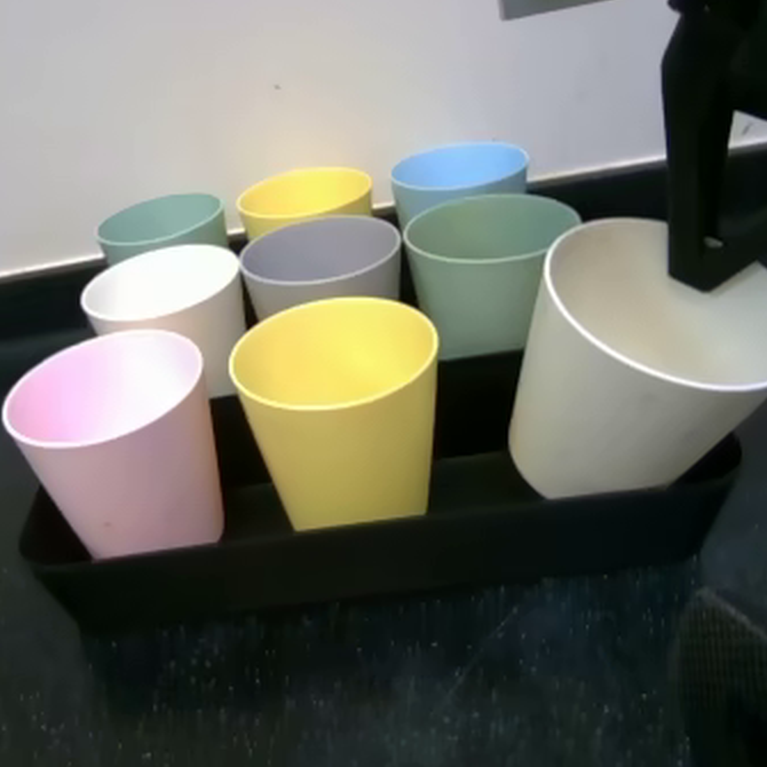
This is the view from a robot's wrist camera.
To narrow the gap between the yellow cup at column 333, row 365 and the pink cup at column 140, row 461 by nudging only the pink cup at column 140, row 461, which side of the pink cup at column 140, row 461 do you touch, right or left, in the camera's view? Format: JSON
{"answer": "left"}

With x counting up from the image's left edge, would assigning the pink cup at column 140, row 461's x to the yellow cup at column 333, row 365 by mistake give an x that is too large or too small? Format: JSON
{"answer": "too small"}

